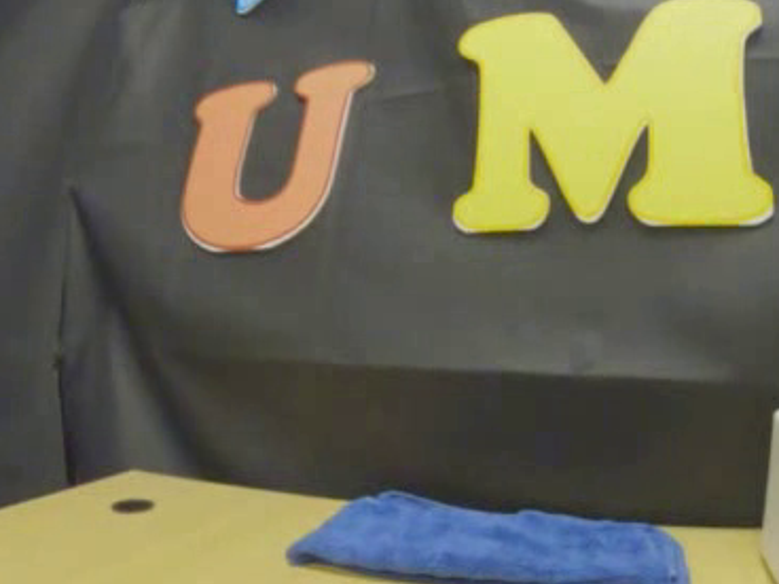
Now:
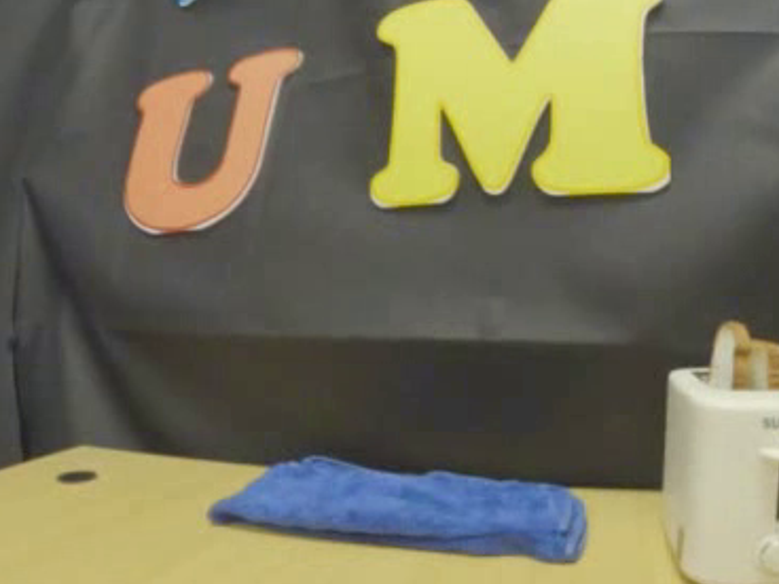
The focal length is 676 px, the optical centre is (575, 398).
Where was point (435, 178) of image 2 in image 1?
[524, 204]
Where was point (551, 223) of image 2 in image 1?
[648, 254]
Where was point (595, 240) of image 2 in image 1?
[694, 273]
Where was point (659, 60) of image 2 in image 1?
[758, 87]
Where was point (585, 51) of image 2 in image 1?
[682, 76]
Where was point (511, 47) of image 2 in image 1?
[603, 68]
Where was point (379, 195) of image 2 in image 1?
[464, 220]
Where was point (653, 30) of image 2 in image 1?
[751, 56]
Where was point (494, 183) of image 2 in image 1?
[587, 210]
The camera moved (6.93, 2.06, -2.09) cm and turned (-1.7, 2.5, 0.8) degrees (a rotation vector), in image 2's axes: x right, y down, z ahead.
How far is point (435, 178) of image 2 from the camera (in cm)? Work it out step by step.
Match in image 1: (524, 204)
Lens distortion: too large to triangulate
Depth by eye ≈ 73.2 cm
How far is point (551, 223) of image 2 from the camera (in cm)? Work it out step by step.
Match in image 1: (648, 254)
Lens distortion: too large to triangulate
Depth by eye ≈ 70.4 cm
